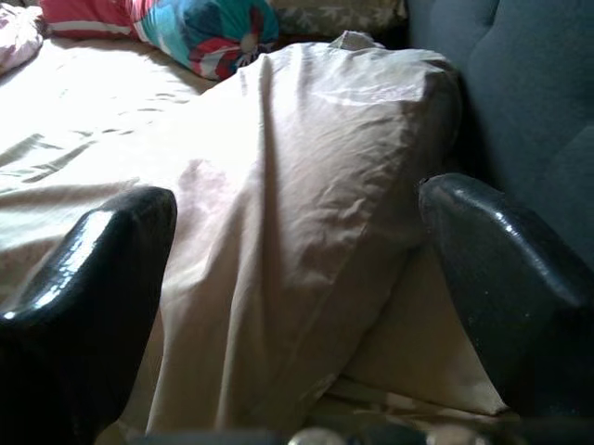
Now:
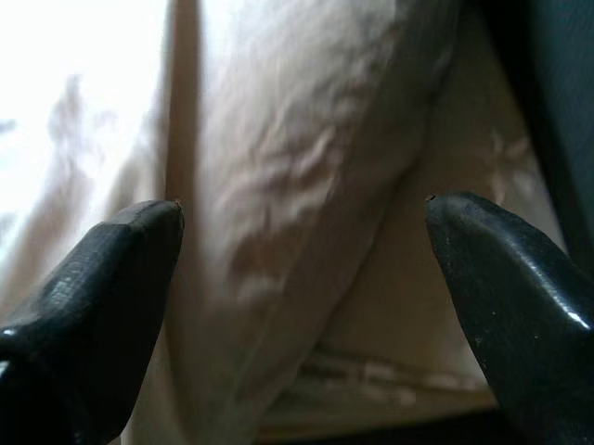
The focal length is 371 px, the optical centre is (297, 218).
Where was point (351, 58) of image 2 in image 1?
[374, 163]
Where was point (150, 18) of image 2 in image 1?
[244, 138]
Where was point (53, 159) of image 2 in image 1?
[180, 202]
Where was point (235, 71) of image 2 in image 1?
[302, 163]
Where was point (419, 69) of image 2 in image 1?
[416, 181]
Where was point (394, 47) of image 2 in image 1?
[400, 162]
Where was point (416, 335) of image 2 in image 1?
[429, 372]
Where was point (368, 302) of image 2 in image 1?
[387, 343]
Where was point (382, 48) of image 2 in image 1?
[393, 161]
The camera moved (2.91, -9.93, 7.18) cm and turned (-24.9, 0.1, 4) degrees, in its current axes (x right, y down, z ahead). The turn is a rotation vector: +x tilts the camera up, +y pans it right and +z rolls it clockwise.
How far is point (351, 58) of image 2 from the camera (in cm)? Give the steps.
Same point in image 1: (374, 163)
Lens distortion: small
With the camera's turn undone = (374, 163) rotated by (24.9, -0.1, -4) degrees = (377, -33)
Shift in y = -33 - 58 = -91 px
Pixels from centre = -33 - 218 = -251 px
Depth = (focal length * move down - pixels from centre * move ahead) / shift = (371 * (-9.93) - (-251) * 7.18) / (-91) = (-3684.03 - (-1802.18)) / (-91) = -1881.85 / (-91) = 20.7 cm
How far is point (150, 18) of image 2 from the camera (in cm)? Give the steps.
Same point in image 1: (244, 138)
Lens distortion: small
With the camera's turn undone = (244, 138) rotated by (24.9, -0.1, -4) degrees = (218, -57)
Shift in y = -57 - 18 = -75 px
Pixels from centre = -57 - 218 = -275 px
Depth = (focal length * move down - pixels from centre * move ahead) / shift = (371 * (-9.93) - (-275) * 7.18) / (-75) = (-3684.03 - (-1974.5)) / (-75) = -1709.53 / (-75) = 22.8 cm
